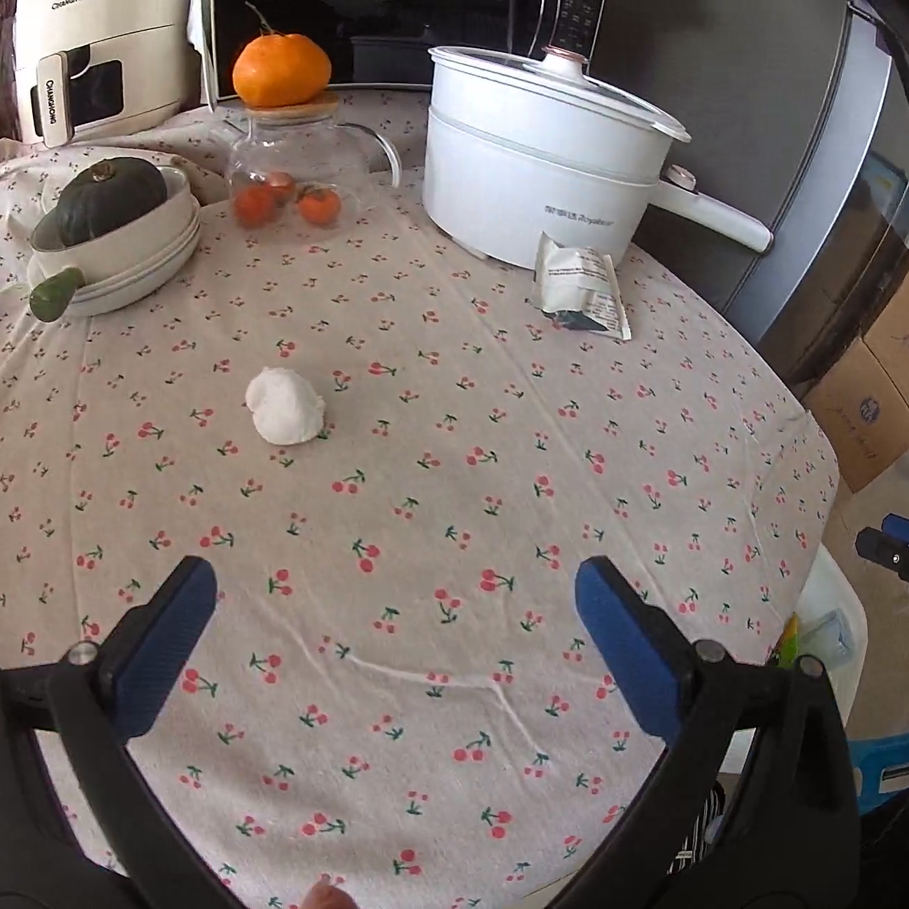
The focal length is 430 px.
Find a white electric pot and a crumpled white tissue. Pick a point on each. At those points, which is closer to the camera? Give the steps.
White electric pot: pixel (542, 158), depth ≈ 24.6 cm
Crumpled white tissue: pixel (284, 414), depth ≈ 21.9 cm
Comparison: 21.9 < 24.6
Answer: crumpled white tissue
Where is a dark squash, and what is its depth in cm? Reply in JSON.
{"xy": [116, 210], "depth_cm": 23.7}
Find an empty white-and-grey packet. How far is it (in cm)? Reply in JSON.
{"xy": [582, 292], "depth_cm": 28.9}
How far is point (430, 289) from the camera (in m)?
0.323
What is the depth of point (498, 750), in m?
0.152
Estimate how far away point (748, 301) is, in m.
0.409
